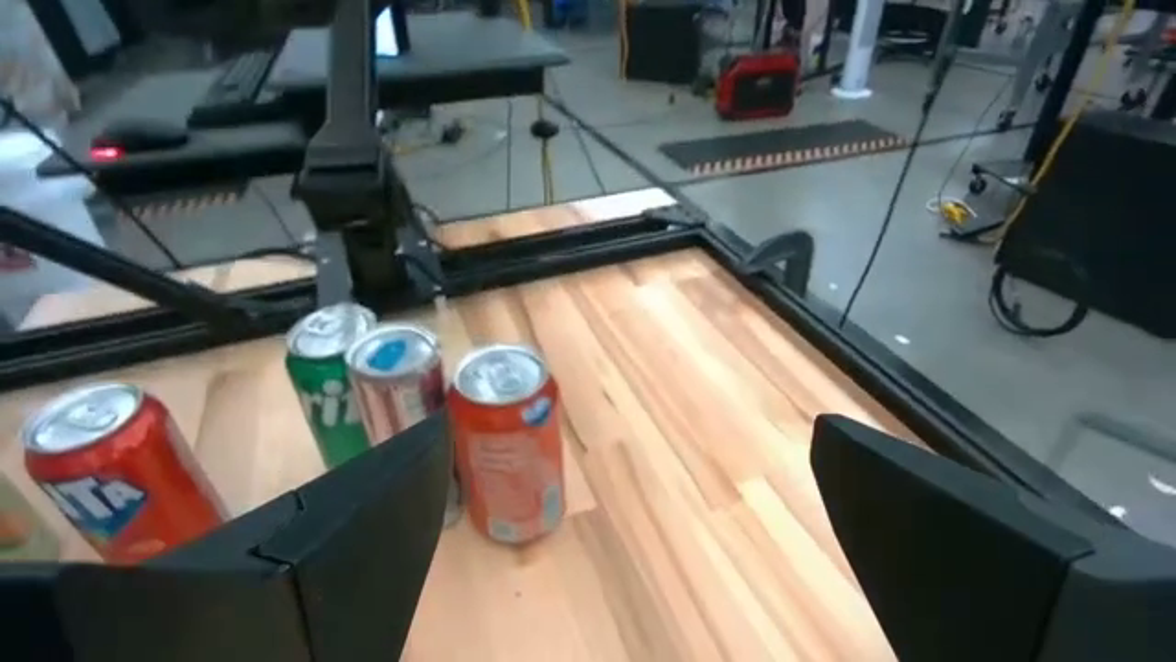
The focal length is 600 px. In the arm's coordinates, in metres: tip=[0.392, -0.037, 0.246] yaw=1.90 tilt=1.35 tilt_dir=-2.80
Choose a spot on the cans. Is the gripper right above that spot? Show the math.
Cans: pixel (506, 442)
Where the gripper would land: below the picture
Gap right in the picture ≈ -0.057 m
Gap up in the picture ≈ 0.158 m
Picture right, in the arm's axes = (cos(yaw), sin(yaw)) = (cos(1.90), sin(1.90)) = (-0.323, 0.946)
Picture up, in the arm's axes = (-sin(yaw), cos(yaw)) = (-0.946, -0.323)
Move = gap right · picture right + gap up · picture up = -0.057 · (-0.323, 0.946) + 0.158 · (-0.946, -0.323) = (-0.131, -0.105) m
New position = tip + move = (0.392, -0.037) + (-0.131, -0.105) = (0.261, -0.142) m
Length of the move = √((-0.131)² + (-0.105)²) = 0.168 m
Lined up (within 0.02 m)? 0.168 ≥ 0.02, so no
